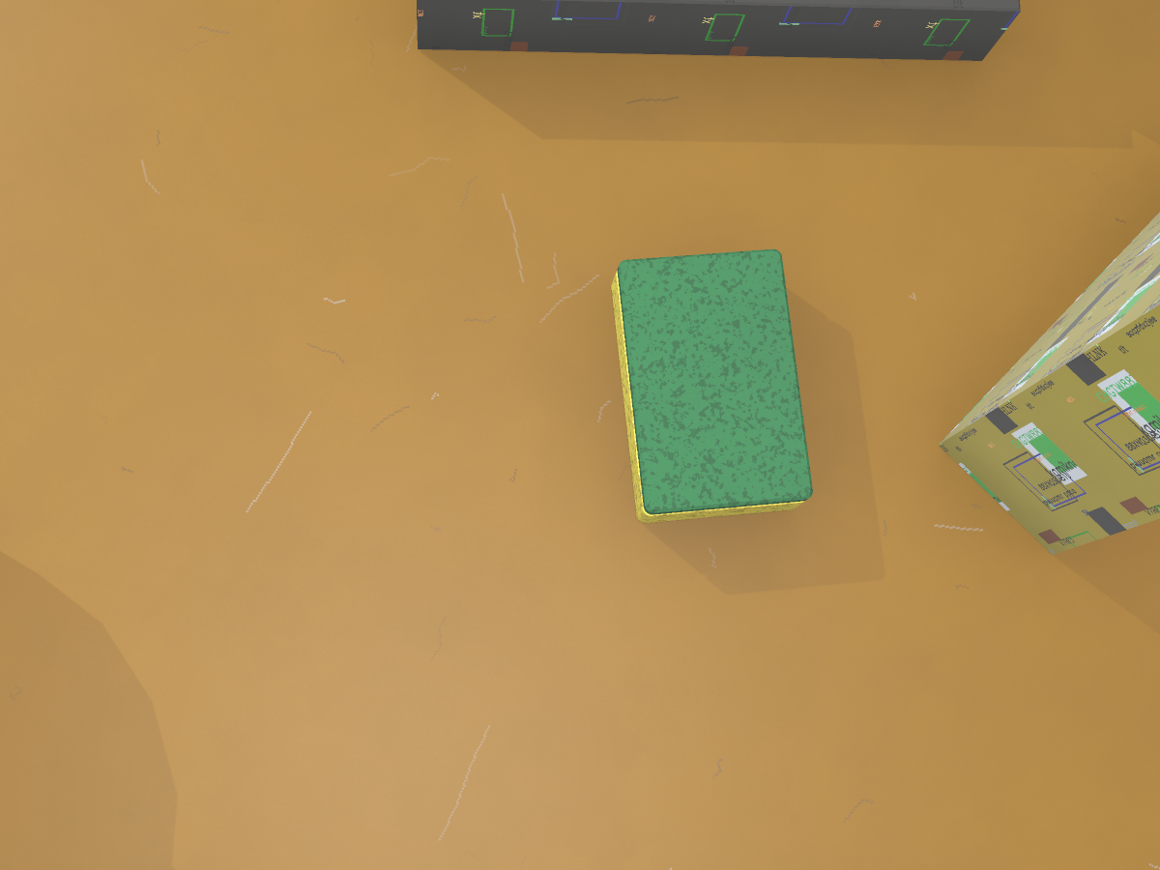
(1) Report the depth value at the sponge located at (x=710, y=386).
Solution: 563 millimetres
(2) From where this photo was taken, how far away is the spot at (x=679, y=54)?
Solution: 615 millimetres
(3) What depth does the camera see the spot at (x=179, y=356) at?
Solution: 576 millimetres
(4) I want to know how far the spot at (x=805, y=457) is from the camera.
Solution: 561 millimetres
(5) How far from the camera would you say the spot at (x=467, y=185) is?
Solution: 598 millimetres
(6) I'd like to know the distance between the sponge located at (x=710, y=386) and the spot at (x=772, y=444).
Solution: 30 millimetres
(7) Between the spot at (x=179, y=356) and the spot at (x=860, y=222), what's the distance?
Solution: 255 millimetres
